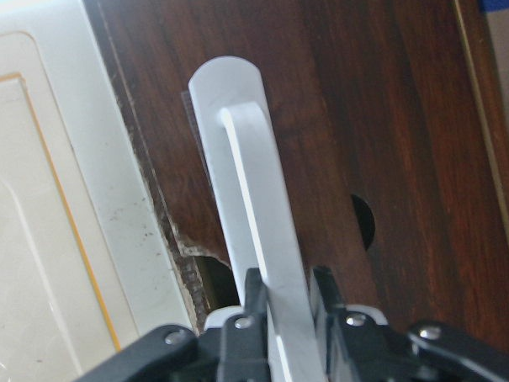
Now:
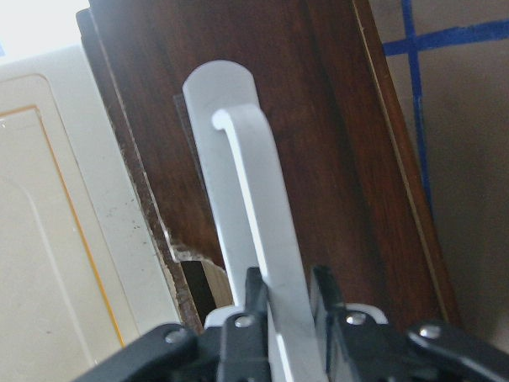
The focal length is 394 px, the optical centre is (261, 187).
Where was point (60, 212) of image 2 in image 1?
[51, 213]
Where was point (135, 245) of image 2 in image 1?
[147, 256]
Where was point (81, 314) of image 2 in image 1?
[78, 340]
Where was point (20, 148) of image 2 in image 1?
[0, 130]
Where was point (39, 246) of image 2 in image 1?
[26, 255]
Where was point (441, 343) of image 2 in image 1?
on the gripper
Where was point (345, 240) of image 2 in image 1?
[414, 256]
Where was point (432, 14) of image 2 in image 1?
out of view
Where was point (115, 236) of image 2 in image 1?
[121, 245]
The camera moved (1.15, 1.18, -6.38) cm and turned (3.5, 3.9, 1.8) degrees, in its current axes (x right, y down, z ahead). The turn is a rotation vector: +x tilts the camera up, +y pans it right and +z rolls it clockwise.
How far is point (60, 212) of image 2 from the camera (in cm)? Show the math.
In image 1: (51, 213)
Lens distortion: small
Without the rotation = (51, 213) rotated by (-3.5, -3.9, -1.8) degrees = (15, 246)
Shift in x = 15 - 60 = -45 px
Pixels from centre = 15 - 261 = -246 px
Depth = (focal length * move right - pixels from centre * move ahead) / shift = (394 * 1.15 - (-246) * (-6.38)) / (-45) = (453.1 - 1569.48) / (-45) = -1116.38 / (-45) = 24.8 cm
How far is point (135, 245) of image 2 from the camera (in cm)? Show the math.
In image 1: (147, 256)
Lens distortion: small
Without the rotation = (147, 256) rotated by (-3.5, -3.9, -1.8) degrees = (118, 287)
Shift in y = 287 - 245 = 42 px
Pixels from centre = 287 - 187 = 100 px
Depth = (focal length * move down - pixels from centre * move ahead) / shift = (394 * 1.18 - 100 * (-6.38)) / 42 = (464.92 - (-638)) / 42 = 1102.92 / 42 = 26.3 cm
